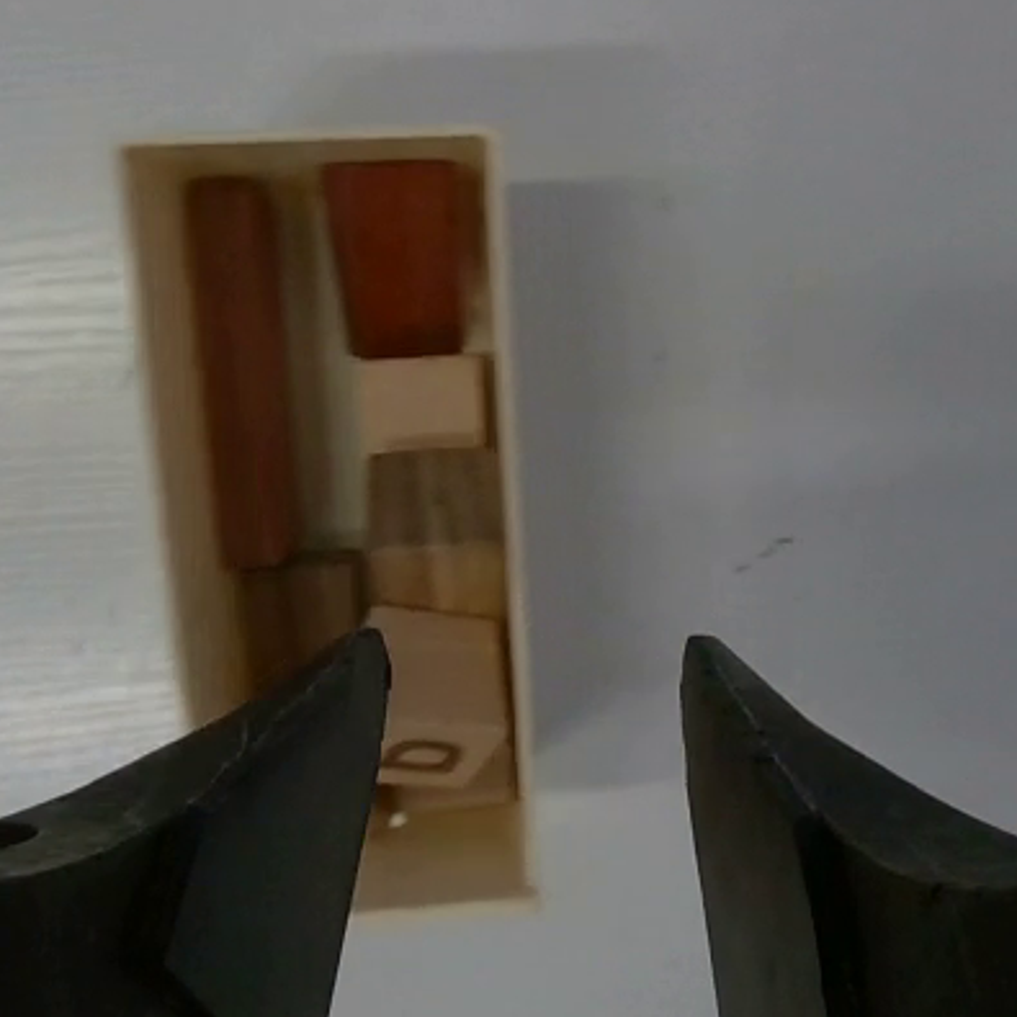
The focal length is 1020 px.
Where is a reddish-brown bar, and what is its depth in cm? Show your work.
Pixel: (233, 292)
Endpoints: (226, 179), (259, 563)
Size in pixels = √((259 - 226)² + (563 - 179)²) = 385 px
Physical size ≈ 8.6 cm
Depth = focal length × physical size / size in pixels = 1020 × 8.6 / 385 = 22.8 cm
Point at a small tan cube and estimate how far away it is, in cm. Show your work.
Pixel: (446, 714)
Endpoints: (433, 614), (448, 786)
Size in pixels = √((448 - 433)² + (786 - 614)²) = 173 px
Physical size ≈ 3.9 cm
Depth = focal length × physical size / size in pixels = 1020 × 3.9 / 173 = 23.0 cm
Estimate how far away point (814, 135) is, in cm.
26.8
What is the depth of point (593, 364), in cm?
27.3
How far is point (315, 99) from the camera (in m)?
0.25
